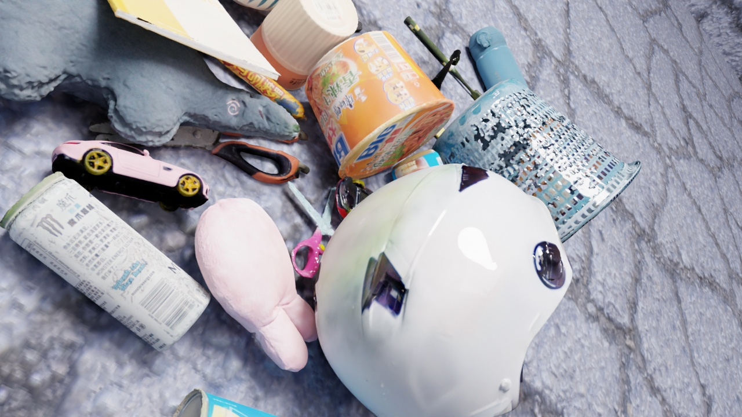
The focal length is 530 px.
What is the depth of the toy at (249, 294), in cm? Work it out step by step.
Edges: (220, 199), (290, 371)
True size across the line of sight ≈ 16.2 cm
Size in the image = √((290 − 220)² + (371 − 199)²) = 186 px
Depth = focal length × true size / size in the image = 530 × 16.2 / 186 = 46.2 cm
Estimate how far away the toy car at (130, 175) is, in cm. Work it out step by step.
Edges: (52, 152), (208, 192)
True size across the line of sight ≈ 13.2 cm
Size in the image = √((208 − 52)² + (192 − 152)²) = 161 px
Depth = focal length × true size / size in the image = 530 × 13.2 / 161 = 43.5 cm
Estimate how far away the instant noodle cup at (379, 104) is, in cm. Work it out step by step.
Edges: (339, 177), (445, 97)
True size across the line of sight ≈ 15.1 cm
Size in the image = √((445 − 339)² + (177 − 97)²) = 133 px
Depth = focal length × true size / size in the image = 530 × 15.1 / 133 = 60.2 cm
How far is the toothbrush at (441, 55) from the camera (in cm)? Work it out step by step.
Edges: (407, 16), (478, 97)
True size across the line of sight ≈ 17.4 cm
Size in the image = √((478 − 407)² + (97 − 16)²) = 108 px
Depth = focal length × true size / size in the image = 530 × 17.4 / 108 = 85.4 cm
